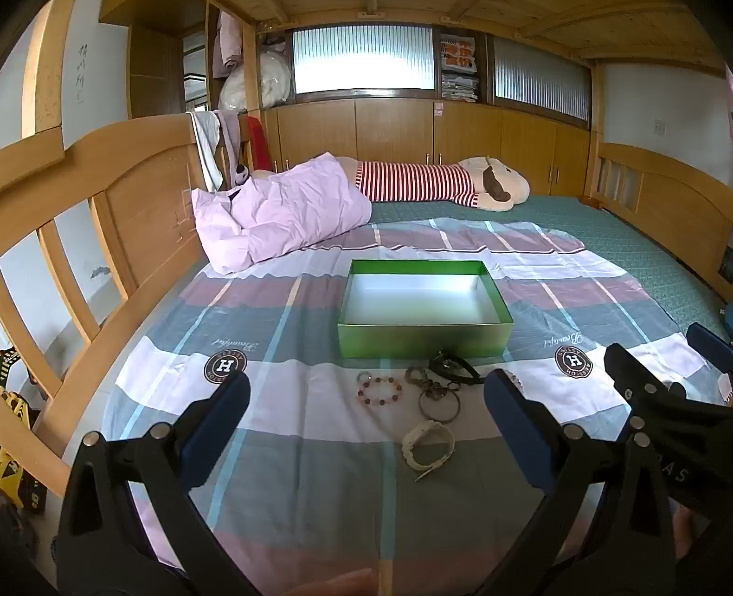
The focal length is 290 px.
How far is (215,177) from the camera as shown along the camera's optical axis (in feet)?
2.523

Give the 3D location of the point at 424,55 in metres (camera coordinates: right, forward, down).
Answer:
(0.298, 1.039, -1.222)

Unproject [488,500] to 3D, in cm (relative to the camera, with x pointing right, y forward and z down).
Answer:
(14.2, 25.0, 23.7)

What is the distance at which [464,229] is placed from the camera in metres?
0.873

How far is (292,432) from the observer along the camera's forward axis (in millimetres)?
344

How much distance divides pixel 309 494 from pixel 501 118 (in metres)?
1.648

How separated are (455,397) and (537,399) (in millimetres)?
133

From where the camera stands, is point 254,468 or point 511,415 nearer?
point 511,415

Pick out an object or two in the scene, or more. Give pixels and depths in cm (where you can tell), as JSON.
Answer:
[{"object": "plaid bedsheet", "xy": [292, 460], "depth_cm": 31.1}, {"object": "open green box", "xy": [424, 339], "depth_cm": 42.5}, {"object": "plush toy", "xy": [486, 186], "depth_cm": 107.6}, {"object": "cream wristwatch", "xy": [428, 443], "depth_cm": 32.7}, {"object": "green mattress", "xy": [598, 237], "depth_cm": 87.7}, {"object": "metal bangle", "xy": [440, 406]}]

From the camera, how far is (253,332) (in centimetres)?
51.4

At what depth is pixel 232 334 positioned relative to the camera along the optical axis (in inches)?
20.09

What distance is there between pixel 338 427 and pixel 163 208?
65.4 centimetres

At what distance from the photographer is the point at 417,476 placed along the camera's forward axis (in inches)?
11.38

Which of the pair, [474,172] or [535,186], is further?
[535,186]

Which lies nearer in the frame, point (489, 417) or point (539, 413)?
point (539, 413)

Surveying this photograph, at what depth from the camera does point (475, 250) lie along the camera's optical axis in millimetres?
769

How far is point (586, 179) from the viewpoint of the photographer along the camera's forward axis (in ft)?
4.247

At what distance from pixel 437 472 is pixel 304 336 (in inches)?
12.67
